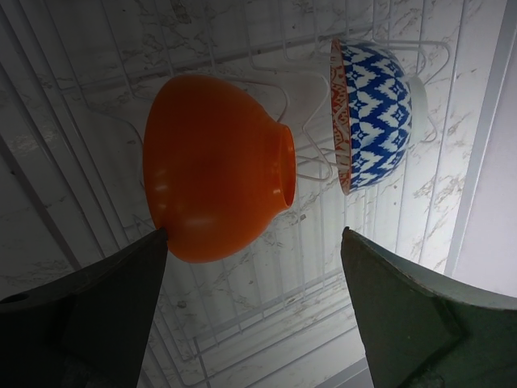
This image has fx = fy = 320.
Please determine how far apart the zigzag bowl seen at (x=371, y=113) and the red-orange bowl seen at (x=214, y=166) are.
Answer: 101 millimeters
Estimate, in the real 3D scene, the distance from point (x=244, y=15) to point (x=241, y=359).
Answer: 410 millimeters
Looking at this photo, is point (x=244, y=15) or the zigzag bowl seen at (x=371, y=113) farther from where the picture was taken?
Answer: point (x=244, y=15)
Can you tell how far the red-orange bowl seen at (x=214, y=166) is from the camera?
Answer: 152 millimeters
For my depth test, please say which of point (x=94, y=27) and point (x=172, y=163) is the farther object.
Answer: point (x=94, y=27)
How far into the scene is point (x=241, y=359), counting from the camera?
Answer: 431 millimeters
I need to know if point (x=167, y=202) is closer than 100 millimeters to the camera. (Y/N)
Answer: N
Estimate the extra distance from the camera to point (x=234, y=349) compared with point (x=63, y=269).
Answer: 144 millimeters
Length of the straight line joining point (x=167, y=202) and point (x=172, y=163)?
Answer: 19 millimeters
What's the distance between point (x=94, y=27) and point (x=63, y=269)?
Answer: 196 millimeters
